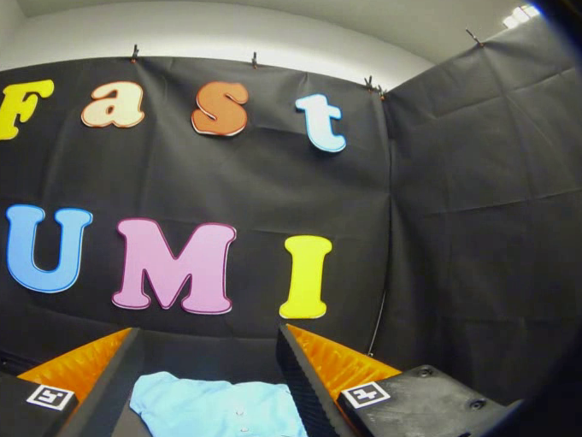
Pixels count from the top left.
1. Which one is less deep in the scene, point (445, 237) or point (91, 42)?
point (445, 237)
2. Which is closer to where the photo was taken from, point (63, 150) or point (320, 121)?
point (63, 150)
3. Please tell me the depth of point (95, 259) as seen from the camera. Report lengths in cm.
63.3
4. Along the viewing direction, how far away is point (140, 195) (cm)?
72.3
5. Estimate the distance from the camera to point (38, 286). Report lengths in cm.
54.1
